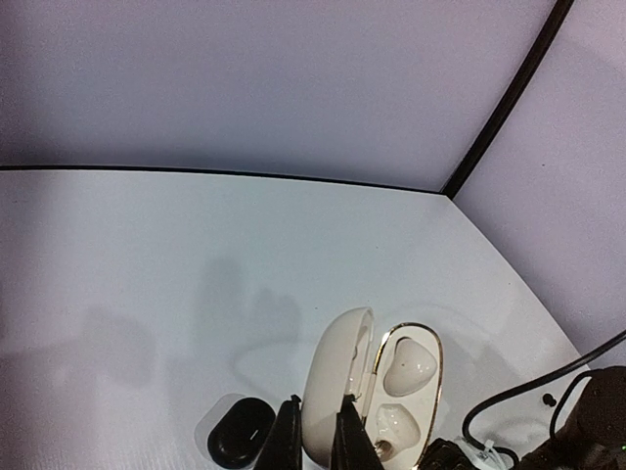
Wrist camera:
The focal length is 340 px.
I'm trying to figure out if the spot at <182, 86> or the spot at <170, 439> is closer to the camera. Which?
Answer:
The spot at <170, 439> sits closer.
What's the z-distance of the spot at <200, 158> from the camera?
Answer:
About 51.8 cm.
Compare the spot at <550, 412> with the spot at <486, 23>: which one is closer to the camera?
Answer:
The spot at <550, 412>.
Where along the depth axis is the spot at <337, 73>, counting from the camera?
Answer:
Approximately 50.6 cm.
From this vantage point, how far off is the spot at <411, 156>?
Answer:
Looks like 72.7 cm.
